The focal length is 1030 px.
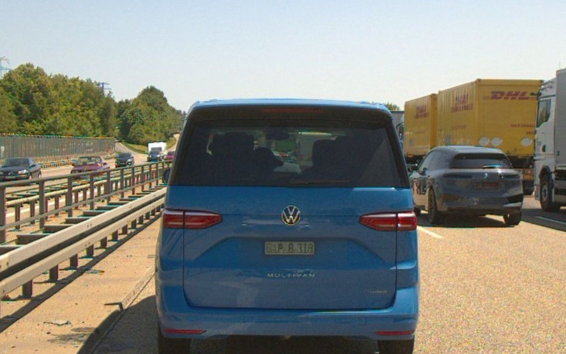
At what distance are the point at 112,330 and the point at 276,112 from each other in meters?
2.89

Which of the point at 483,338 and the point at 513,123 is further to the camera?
the point at 513,123

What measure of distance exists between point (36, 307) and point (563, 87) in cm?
1960

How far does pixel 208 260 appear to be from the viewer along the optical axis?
6889 mm

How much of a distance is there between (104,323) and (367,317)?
116 inches

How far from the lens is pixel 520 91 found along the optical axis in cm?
3780

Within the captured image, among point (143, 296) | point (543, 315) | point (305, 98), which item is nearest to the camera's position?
point (305, 98)

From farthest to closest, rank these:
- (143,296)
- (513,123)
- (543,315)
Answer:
(513,123)
(143,296)
(543,315)

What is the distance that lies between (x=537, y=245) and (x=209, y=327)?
39.5 ft

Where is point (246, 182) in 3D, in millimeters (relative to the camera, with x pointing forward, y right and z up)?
(6815, -239, -34)

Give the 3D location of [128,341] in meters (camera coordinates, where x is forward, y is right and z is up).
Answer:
(8.44, -1.26, -1.28)

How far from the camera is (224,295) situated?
687 cm

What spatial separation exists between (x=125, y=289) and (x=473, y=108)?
94.2 feet

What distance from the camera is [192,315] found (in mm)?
6824

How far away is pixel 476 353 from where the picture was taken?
8.16 meters

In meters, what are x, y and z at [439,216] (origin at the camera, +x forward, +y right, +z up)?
(22.76, 3.43, -0.82)

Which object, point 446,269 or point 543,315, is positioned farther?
point 446,269

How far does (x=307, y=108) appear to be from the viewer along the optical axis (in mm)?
6878

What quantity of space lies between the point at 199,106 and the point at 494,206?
16.1 metres

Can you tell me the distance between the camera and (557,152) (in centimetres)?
2727

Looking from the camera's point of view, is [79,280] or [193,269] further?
[79,280]

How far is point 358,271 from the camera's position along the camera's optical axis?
6.90 metres

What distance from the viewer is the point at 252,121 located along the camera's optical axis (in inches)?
276
